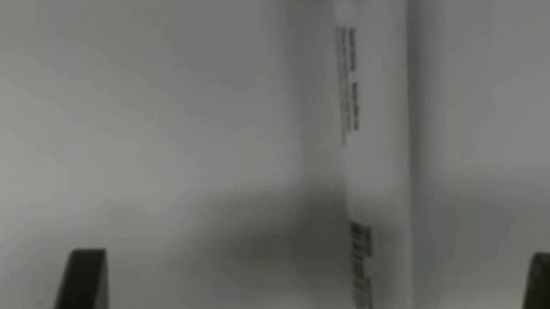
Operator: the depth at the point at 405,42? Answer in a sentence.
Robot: I'd say 0.179 m.
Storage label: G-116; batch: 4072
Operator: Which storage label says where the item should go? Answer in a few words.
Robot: Storage label G-116
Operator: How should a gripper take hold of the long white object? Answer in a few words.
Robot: Gently, across its narrow width
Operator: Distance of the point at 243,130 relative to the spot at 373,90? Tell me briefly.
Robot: Somewhere around 0.033 m.
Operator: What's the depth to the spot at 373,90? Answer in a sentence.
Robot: It's 0.179 m away.
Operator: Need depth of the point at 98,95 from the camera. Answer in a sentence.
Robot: I'd say 0.183 m.
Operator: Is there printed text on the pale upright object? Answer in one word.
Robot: Yes
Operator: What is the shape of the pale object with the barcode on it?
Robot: It is long and narrow with fairly straight sides.
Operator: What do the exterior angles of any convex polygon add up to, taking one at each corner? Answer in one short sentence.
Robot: They add up to 360 degrees.
